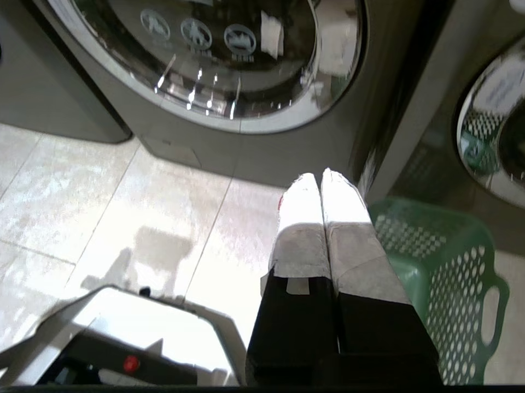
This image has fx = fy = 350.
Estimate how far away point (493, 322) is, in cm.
63.1
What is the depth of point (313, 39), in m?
0.535
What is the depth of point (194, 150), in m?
0.973
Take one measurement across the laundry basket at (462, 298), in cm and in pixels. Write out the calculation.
Physical span ≈ 31.1 cm
Opposite edges: (419, 202), (489, 358)
Span in the image = √((489 - 419)² + (358 - 202)²) = 171 px
